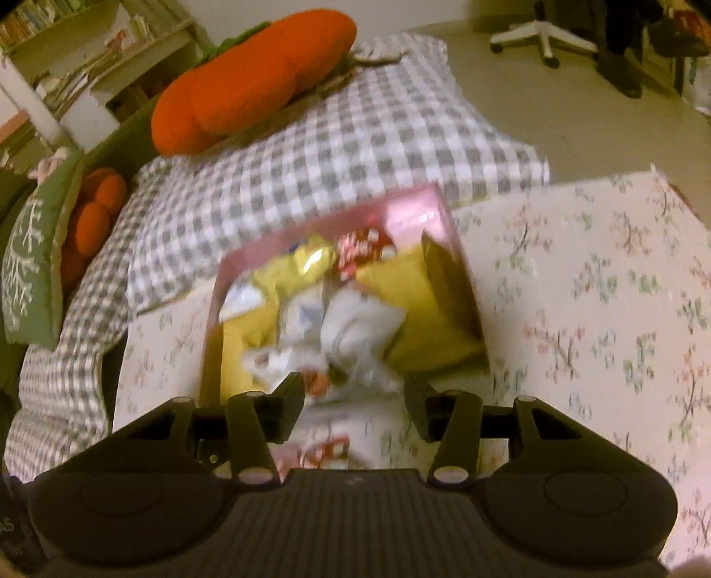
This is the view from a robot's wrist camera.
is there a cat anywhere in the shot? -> no, no cat
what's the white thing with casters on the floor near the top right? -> It's the wheeled base of an office chair.
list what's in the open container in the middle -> yellow, white and red plastic packets and wrappers
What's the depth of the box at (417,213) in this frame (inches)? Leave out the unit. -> 12.9
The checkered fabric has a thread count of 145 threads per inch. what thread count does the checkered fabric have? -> Its thread count is 145 threads per inch.
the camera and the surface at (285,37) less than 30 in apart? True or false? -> true
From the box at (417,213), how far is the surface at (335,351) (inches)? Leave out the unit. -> 7.0
